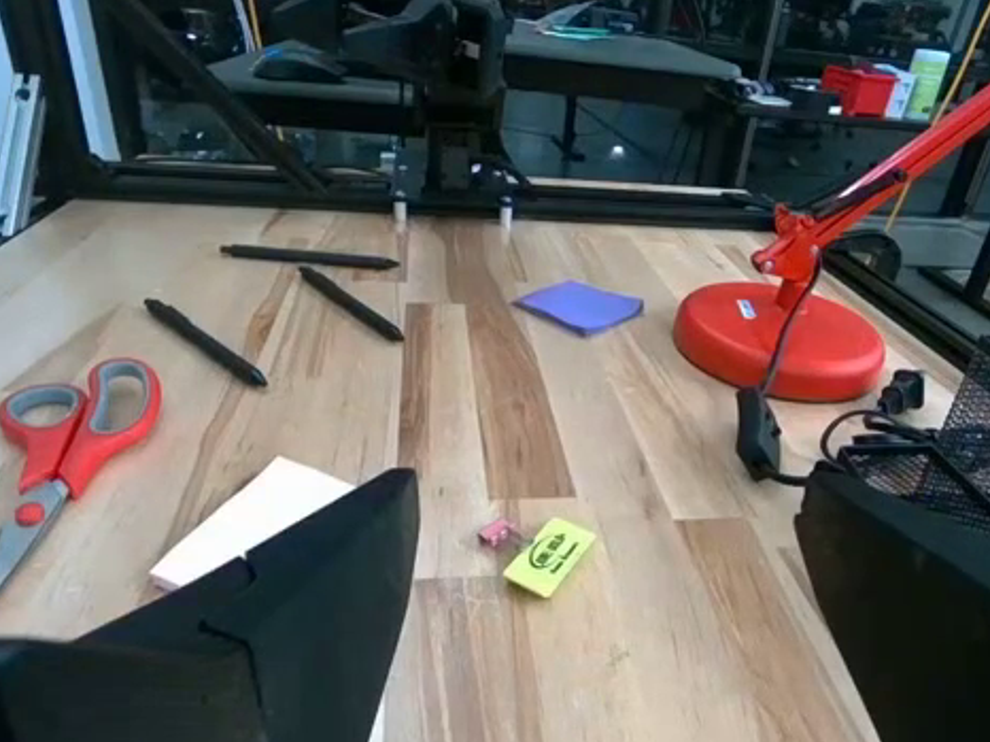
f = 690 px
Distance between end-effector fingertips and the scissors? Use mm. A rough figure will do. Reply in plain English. roughly 321 mm
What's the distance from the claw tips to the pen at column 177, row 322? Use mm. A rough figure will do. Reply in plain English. I estimate 426 mm.
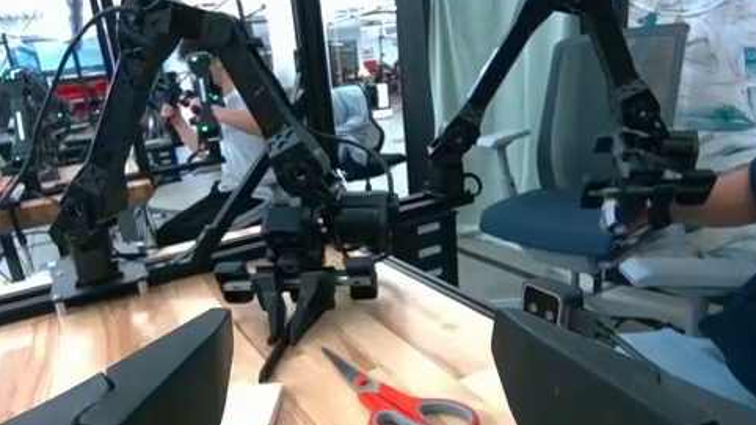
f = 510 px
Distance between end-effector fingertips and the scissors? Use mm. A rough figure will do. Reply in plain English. roughly 299 mm
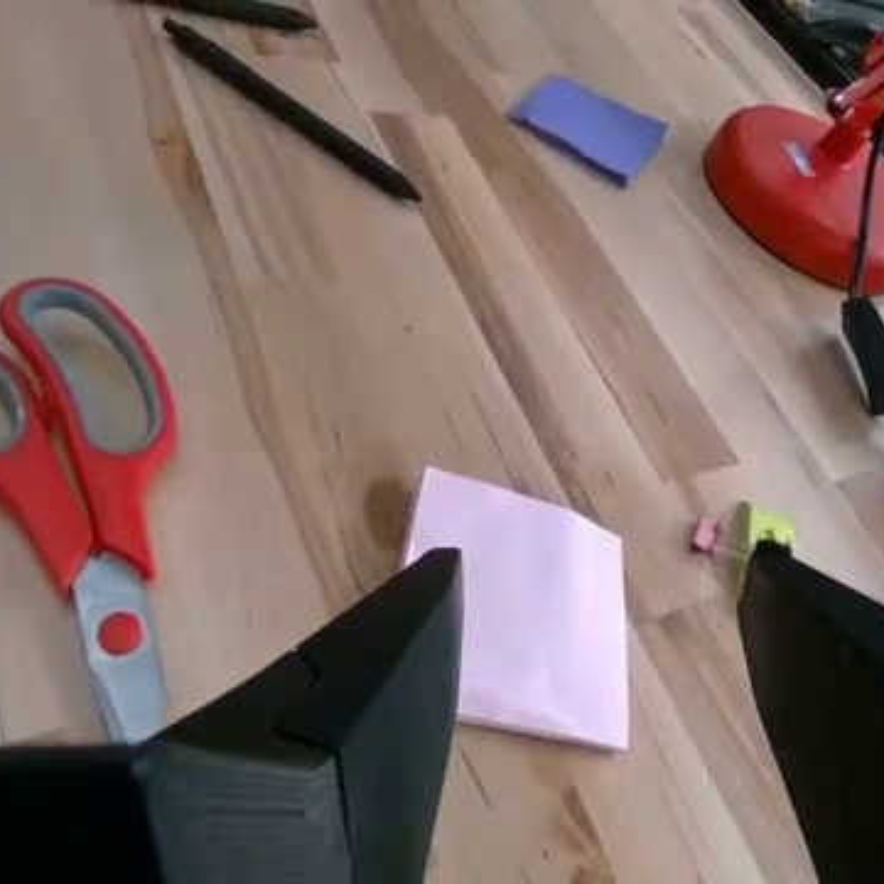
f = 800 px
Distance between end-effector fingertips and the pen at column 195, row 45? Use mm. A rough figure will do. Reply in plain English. roughly 364 mm
